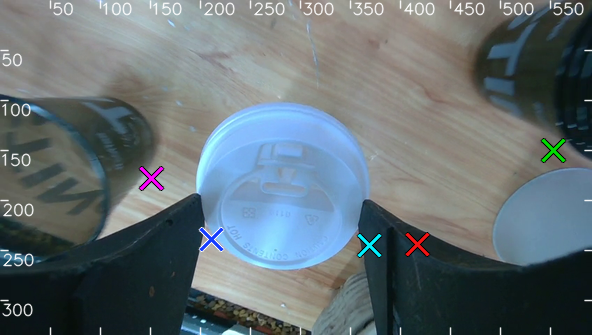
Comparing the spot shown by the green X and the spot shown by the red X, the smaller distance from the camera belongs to the spot shown by the red X.
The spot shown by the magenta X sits 10 inches from the camera.
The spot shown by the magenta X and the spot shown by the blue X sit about 3 inches from each other.
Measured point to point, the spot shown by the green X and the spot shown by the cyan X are 8 inches apart.
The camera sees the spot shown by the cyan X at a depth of 5 inches.
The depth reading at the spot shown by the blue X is 10 inches.
